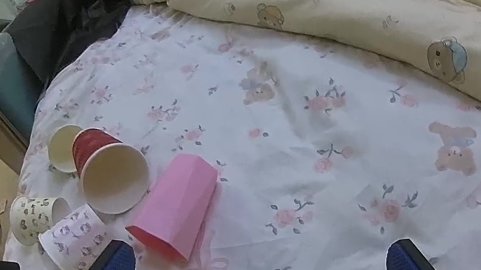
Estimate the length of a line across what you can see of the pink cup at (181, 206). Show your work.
Real size ~ 5.7 cm
Opposite edges: (152, 188), (203, 220)
Size in pixels = sqrt((203 - 152)**2 + (220 - 188)**2) = 60 px
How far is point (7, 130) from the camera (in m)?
0.496
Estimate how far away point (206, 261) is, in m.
0.278
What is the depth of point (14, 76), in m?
0.509
